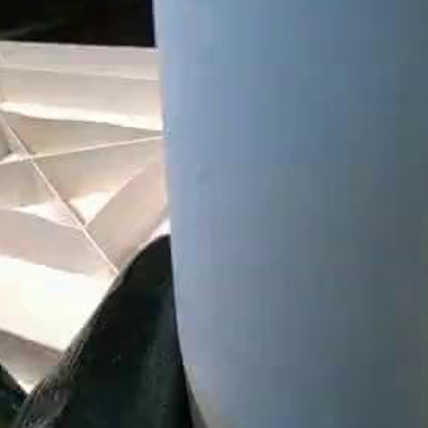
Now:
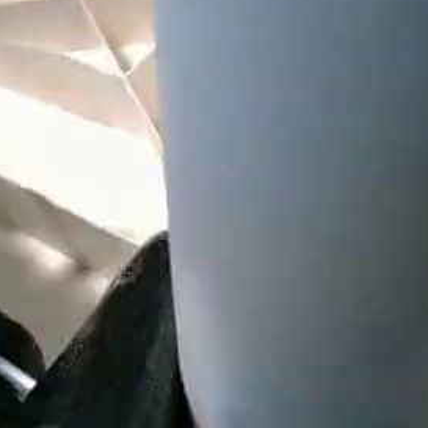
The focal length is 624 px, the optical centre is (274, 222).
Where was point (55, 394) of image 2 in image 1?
on the gripper
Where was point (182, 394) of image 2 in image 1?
on the gripper
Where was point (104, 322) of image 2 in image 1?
on the gripper
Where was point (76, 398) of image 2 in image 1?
on the gripper
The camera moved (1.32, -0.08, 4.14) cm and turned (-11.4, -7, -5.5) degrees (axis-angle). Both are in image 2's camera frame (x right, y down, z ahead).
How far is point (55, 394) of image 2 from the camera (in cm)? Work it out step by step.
Same point in image 1: it moves with the camera, so can't triangulate
Depth ≈ 6.6 cm
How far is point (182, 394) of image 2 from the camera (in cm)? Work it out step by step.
Same point in image 1: it moves with the camera, so can't triangulate
Depth ≈ 7.7 cm
